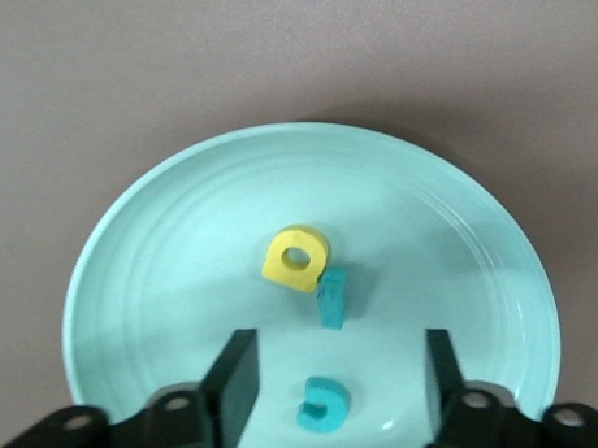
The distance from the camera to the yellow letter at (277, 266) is twenty centimetres.
